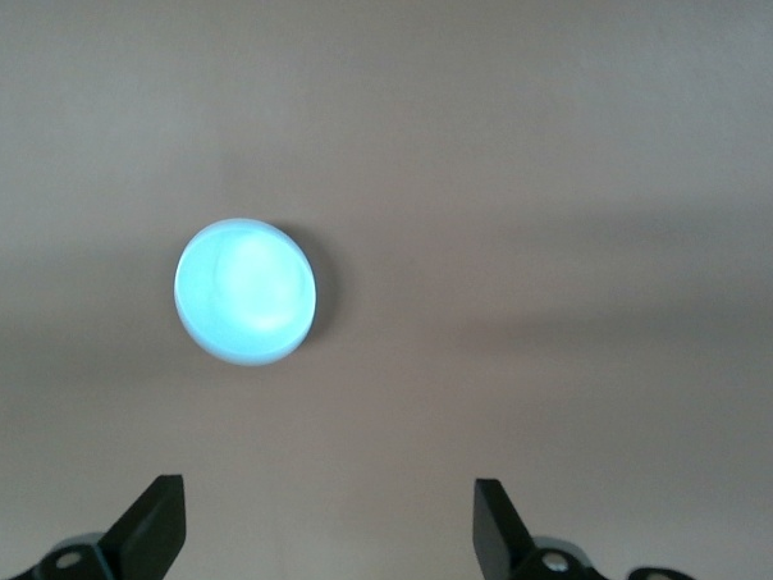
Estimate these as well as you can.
Query: Do you know how far the fingertips are from the small round white plastic bowl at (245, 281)?
Result: 31.5 cm
